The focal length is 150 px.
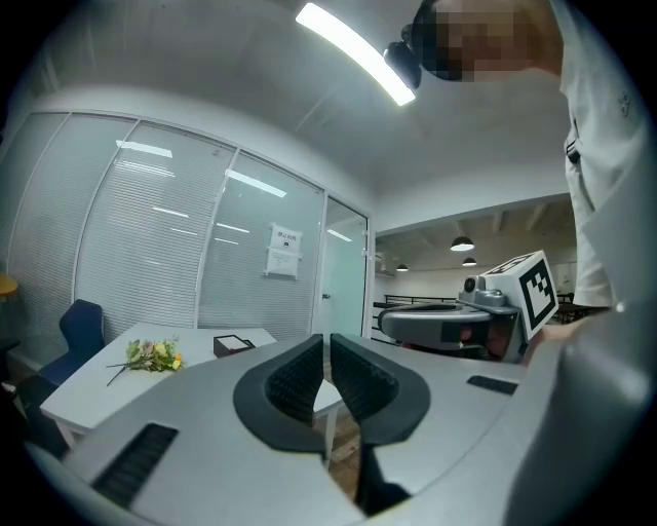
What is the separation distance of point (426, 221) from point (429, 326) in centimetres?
215.4

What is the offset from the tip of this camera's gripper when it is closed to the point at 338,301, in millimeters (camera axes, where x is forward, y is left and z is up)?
(1821, -127, -461)

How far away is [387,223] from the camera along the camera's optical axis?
2295 millimetres

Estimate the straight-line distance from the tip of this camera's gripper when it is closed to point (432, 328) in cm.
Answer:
8.4

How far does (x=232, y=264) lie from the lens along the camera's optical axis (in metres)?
1.16

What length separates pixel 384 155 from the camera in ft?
7.46

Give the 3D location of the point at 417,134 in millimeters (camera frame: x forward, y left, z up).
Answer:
(1748, -1350, 1917)

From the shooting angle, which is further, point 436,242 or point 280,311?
point 436,242

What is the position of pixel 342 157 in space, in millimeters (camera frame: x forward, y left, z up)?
(2148, -230, 1615)

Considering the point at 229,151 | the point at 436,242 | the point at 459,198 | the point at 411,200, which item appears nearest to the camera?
the point at 229,151

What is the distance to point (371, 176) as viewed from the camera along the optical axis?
2594mm

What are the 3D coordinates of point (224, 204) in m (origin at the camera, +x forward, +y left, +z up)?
(1.134, 0.877, 0.479)

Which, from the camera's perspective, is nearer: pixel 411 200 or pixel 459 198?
pixel 459 198

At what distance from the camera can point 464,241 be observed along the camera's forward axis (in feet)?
8.33

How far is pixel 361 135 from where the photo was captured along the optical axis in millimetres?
2007

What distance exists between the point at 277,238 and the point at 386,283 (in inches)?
201.76

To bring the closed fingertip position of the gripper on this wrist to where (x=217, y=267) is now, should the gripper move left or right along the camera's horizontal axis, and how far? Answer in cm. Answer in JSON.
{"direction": "left", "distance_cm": 88.3}

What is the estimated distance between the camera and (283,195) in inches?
59.22

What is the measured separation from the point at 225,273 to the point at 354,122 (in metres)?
2.55

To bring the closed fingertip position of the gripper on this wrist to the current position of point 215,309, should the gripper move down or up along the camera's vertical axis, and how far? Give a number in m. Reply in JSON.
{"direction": "down", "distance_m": 0.329}

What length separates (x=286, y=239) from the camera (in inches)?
58.57

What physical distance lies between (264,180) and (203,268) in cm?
99.0

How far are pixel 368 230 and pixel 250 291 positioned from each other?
190.1 cm

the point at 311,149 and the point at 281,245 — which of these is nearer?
the point at 281,245

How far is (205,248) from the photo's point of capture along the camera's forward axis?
1.02 meters

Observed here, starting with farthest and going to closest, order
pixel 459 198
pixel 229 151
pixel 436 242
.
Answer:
pixel 436 242 > pixel 459 198 > pixel 229 151

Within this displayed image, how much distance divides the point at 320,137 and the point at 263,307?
2.33 m
